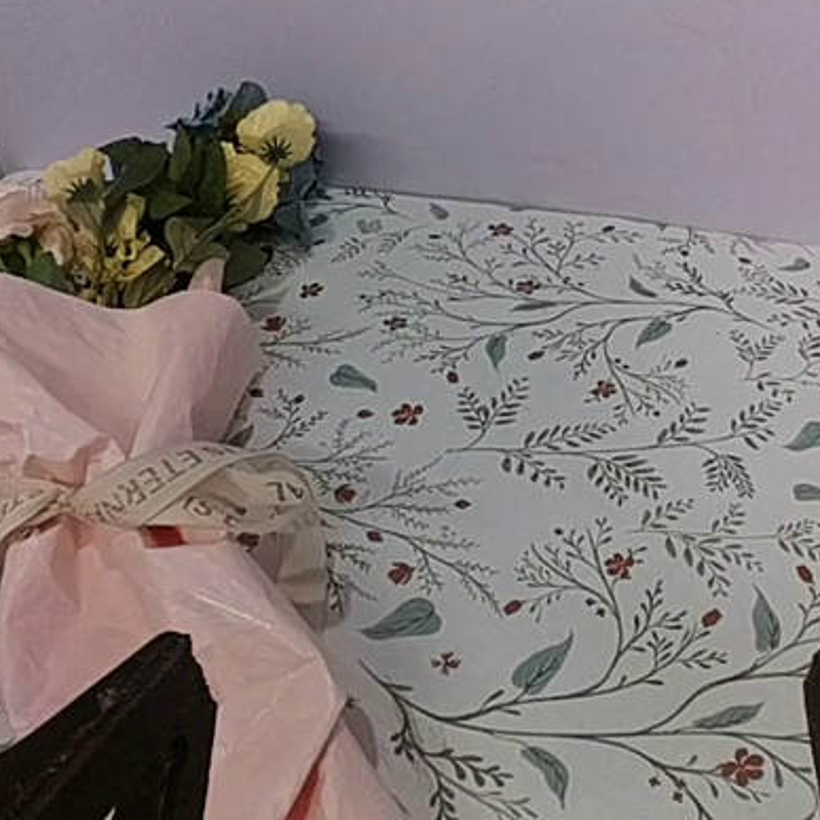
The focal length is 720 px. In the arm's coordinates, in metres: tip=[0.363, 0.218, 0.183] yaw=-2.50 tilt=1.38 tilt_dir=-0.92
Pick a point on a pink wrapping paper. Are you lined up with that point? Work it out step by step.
Pink wrapping paper: pixel (28, 381)
Spot straight below the gripper: below the picture
Offset right in the picture ≈ -0.216 m
Offset up in the picture ≈ 0.159 m
Picture right, in the arm's axes = (cos(yaw), sin(yaw)) = (cos(-2.50), sin(-2.50)) = (-0.801, -0.598)
Picture up, in the arm's axes = (-sin(yaw), cos(yaw)) = (0.598, -0.801)
Move = offset right × picture right + offset up × picture up = -0.216 × (-0.801, -0.598) + 0.159 × (0.598, -0.801) = (0.268, 0.002) m
Target = tip + move = (0.363, 0.218) + (0.268, 0.002) = (0.631, 0.220) m
Length of the move = √(0.268² + 0.002²) = 0.268 m
Lined up (within 0.02 m)? 0.268 ≥ 0.02, so no
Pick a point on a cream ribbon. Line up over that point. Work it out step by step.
Cream ribbon: pixel (212, 487)
Spot straight below the gripper: below the picture
Offset right in the picture ≈ -0.116 m
Offset up in the picture ≈ 0.122 m
Picture right, in the arm's axes = (cos(yaw), sin(yaw)) = (cos(-2.50), sin(-2.50)) = (-0.801, -0.598)
Picture up, in the arm's axes = (-sin(yaw), cos(yaw)) = (0.598, -0.801)
Move = offset right × picture right + offset up × picture up = -0.116 × (-0.801, -0.598) + 0.122 × (0.598, -0.801) = (0.166, -0.028) m
Target = tip + move = (0.363, 0.218) + (0.166, -0.028) = (0.529, 0.190) m
Length of the move = √(0.166² + (-0.028)²) = 0.168 m
Lined up to begin with (within 0.02 m)? 0.168 ≥ 0.02, so no
